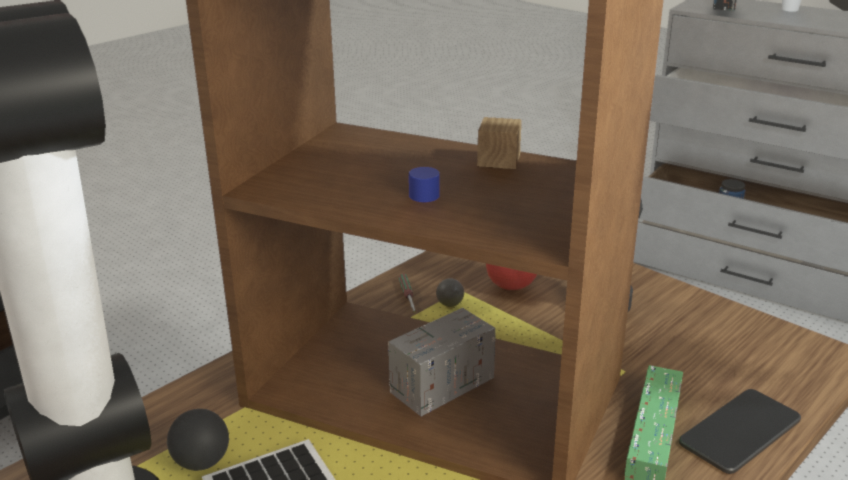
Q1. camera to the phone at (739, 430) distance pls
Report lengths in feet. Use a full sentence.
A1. From the viewpoint of this photo, the phone at (739, 430) is 3.5 feet away.

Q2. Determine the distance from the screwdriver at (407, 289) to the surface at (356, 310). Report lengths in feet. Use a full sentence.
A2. The distance separating the screwdriver at (407, 289) and the surface at (356, 310) is roughly 0.3 feet.

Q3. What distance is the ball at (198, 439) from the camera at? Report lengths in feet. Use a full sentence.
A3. The depth of the ball at (198, 439) is 3.3 feet.

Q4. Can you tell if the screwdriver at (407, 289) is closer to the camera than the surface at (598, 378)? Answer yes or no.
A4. no

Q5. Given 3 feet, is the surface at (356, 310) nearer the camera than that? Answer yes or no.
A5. no

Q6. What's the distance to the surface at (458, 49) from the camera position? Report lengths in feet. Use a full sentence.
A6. The surface at (458, 49) sits 17.2 feet from the camera.

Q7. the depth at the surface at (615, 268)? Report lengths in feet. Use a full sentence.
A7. From where the picture was taken, the surface at (615, 268) is about 3.3 feet away.

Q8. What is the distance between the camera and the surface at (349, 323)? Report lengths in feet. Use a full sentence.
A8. The surface at (349, 323) sits 4.2 feet from the camera.

